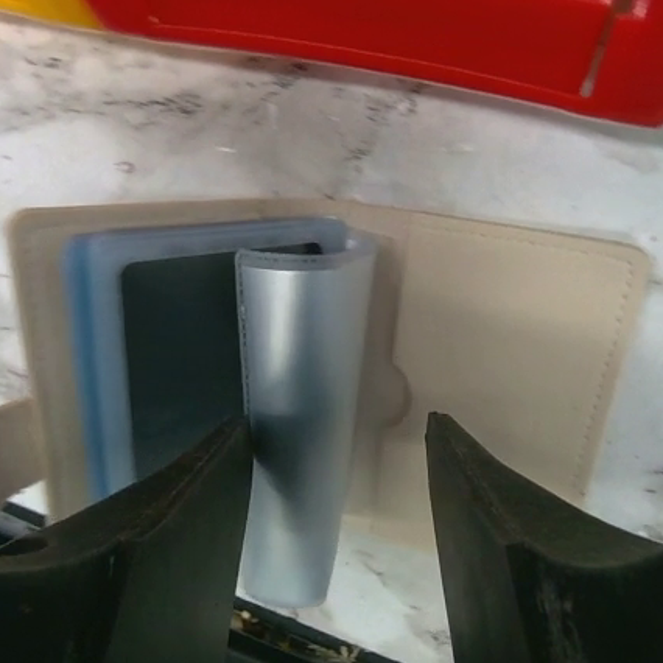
<question>If a left-to-right scan line sweeps across the photo, does it pass the gripper after or before the blue-grey pocket at (94, 346)?</question>
<answer>after</answer>
<question>To carry the blue-grey pocket at (94, 346) over to the silver-grey sleeve at (304, 330), should the arm head toward the right side of the frame?</question>
<answer>yes</answer>
<question>Which direction, left or right, would you tug the card holder at (514, 346) to get it farther from the middle of the image?</question>
<answer>right</answer>
